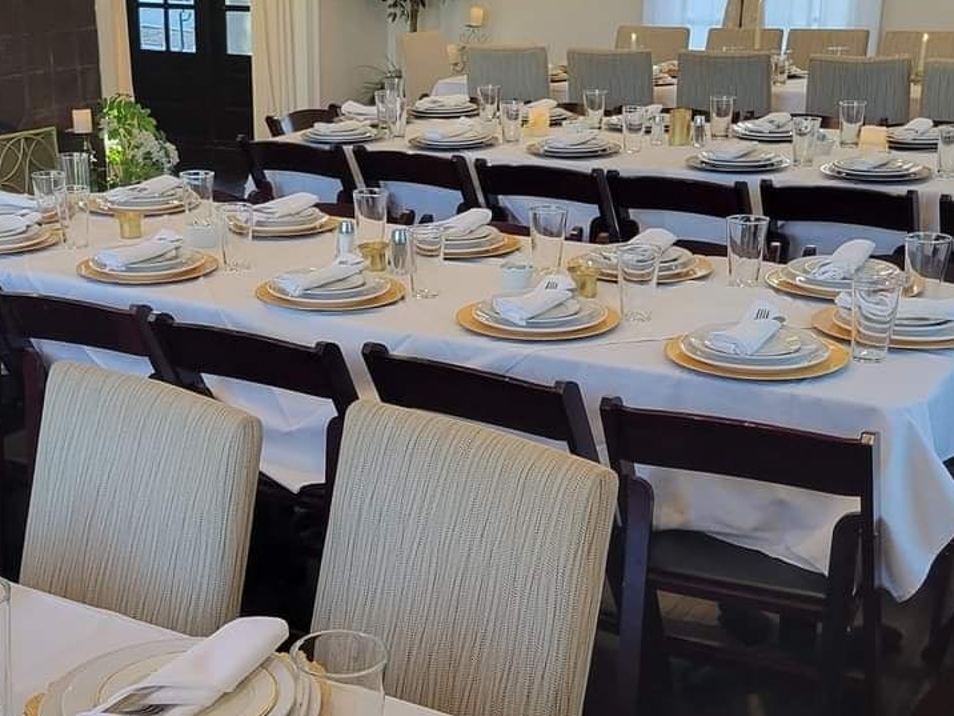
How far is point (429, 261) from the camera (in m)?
3.074
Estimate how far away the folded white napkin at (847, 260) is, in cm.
273.7
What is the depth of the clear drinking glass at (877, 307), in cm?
237.5
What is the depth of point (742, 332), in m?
2.344
